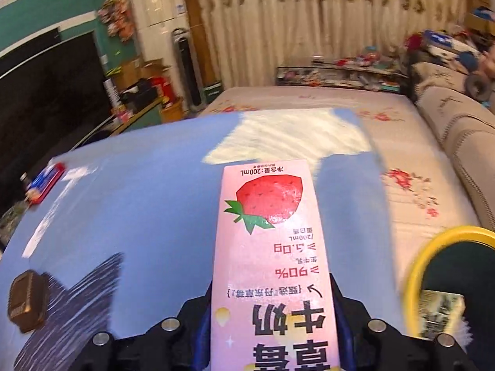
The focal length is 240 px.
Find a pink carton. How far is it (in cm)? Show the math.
Pixel: (276, 277)
Opposite edges: (212, 291), (330, 282)
Size in pixels = √((330 - 212)² + (291 - 282)²) = 118 px
Physical size ≈ 4.5 cm
Depth = focal length · physical size / size in pixels = 240 · 4.5 / 118 = 9.2 cm
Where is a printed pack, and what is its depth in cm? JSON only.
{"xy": [441, 315], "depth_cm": 25.9}
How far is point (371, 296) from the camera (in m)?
0.159
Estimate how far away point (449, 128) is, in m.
1.033
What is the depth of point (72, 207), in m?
0.272
